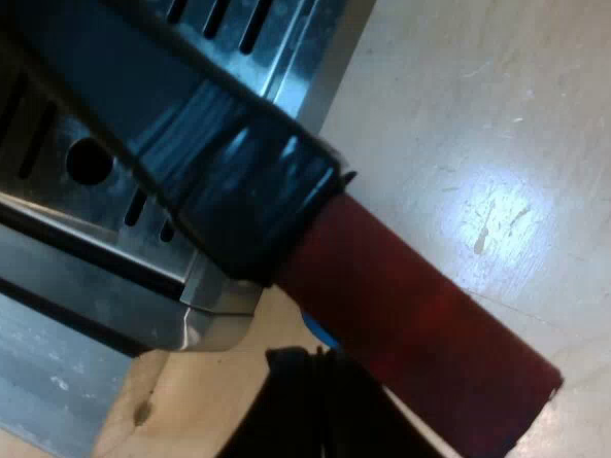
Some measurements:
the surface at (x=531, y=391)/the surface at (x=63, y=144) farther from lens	The surface at (x=63, y=144)
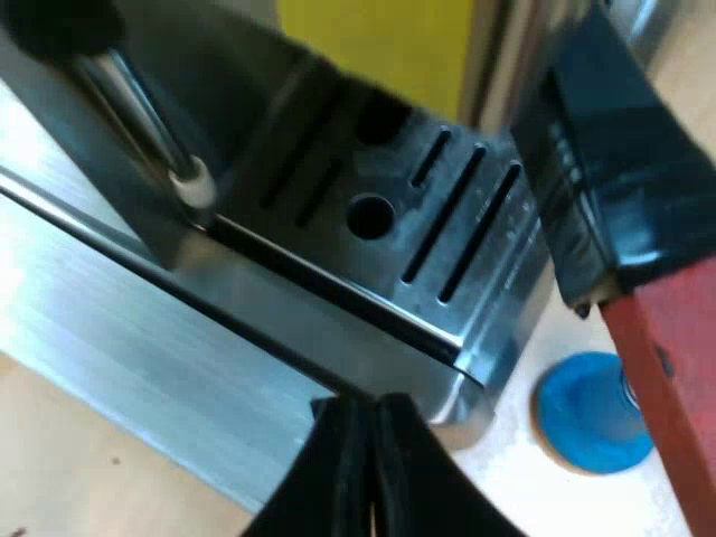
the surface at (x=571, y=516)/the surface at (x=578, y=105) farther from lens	The surface at (x=571, y=516)
